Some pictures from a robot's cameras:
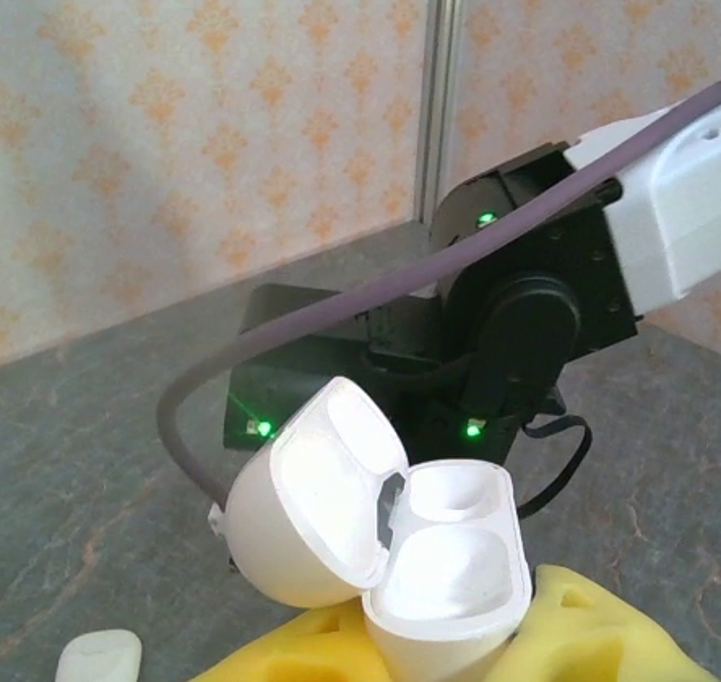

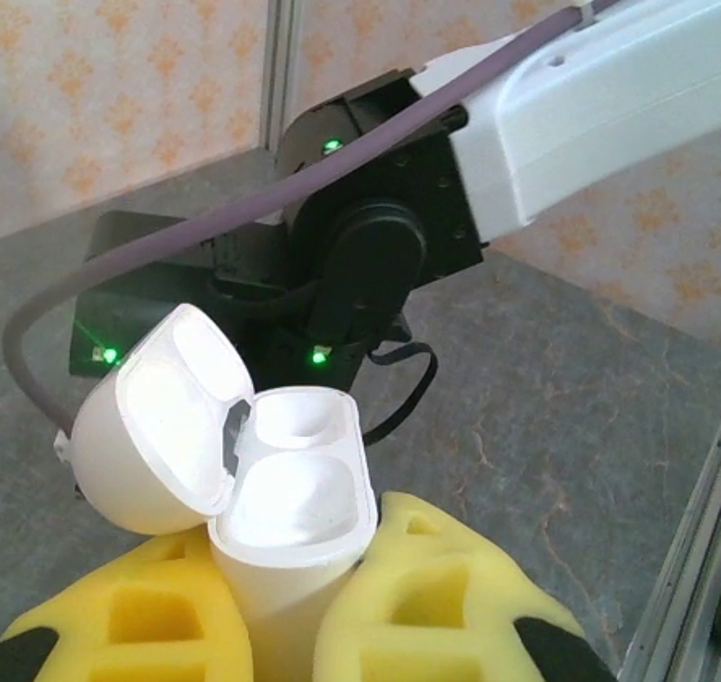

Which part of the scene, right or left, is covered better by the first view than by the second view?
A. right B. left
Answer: B
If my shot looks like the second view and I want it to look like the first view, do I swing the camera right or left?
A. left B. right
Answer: A
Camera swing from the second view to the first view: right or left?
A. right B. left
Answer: B
